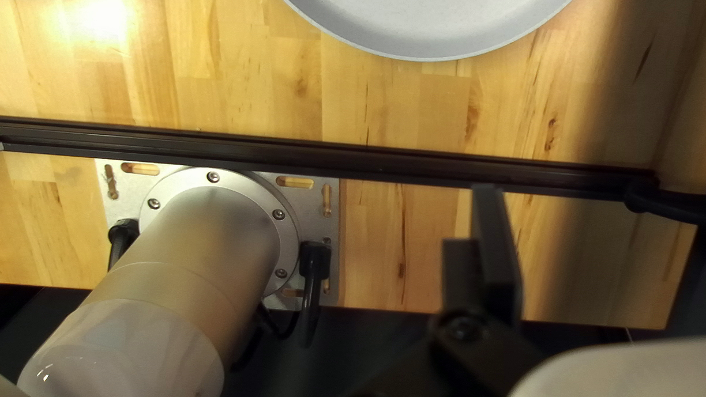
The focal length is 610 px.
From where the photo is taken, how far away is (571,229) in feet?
1.528

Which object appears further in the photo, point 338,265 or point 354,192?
point 338,265

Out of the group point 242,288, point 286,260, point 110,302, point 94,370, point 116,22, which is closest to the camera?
point 94,370

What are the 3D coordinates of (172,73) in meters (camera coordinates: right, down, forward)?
(-0.127, -0.089, 0.459)

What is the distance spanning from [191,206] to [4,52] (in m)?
0.173

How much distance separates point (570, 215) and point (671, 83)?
119 millimetres

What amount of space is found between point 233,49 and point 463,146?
177mm

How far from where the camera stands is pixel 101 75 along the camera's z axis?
0.467 m

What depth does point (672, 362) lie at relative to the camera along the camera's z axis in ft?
0.234

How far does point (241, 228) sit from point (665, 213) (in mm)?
297

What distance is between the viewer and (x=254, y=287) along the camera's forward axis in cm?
42.4

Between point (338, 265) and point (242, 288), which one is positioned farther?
point (338, 265)

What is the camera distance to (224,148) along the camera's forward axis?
0.473 m

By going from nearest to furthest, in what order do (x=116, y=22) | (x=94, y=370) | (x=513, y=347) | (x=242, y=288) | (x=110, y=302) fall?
(x=513, y=347) < (x=94, y=370) < (x=110, y=302) < (x=242, y=288) < (x=116, y=22)

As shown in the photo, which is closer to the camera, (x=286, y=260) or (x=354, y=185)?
(x=354, y=185)

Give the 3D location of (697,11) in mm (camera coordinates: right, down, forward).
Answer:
(227, -124, 385)

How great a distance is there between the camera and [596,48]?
406mm

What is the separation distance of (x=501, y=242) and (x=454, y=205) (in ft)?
1.188

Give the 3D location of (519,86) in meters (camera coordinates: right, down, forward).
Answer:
(0.118, -0.079, 0.425)

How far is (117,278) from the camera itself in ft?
1.232

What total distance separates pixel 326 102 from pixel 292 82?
27mm

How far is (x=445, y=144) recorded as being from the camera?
0.453 meters

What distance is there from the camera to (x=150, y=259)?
15.25 inches
